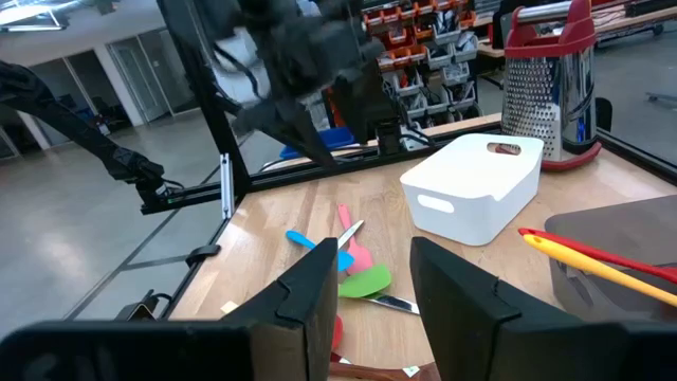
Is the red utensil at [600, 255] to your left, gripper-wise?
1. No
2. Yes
1
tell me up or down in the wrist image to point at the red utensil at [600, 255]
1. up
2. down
2
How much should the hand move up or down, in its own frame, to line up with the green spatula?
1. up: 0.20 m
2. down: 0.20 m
2
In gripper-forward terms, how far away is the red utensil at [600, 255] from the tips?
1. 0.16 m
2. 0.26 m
1
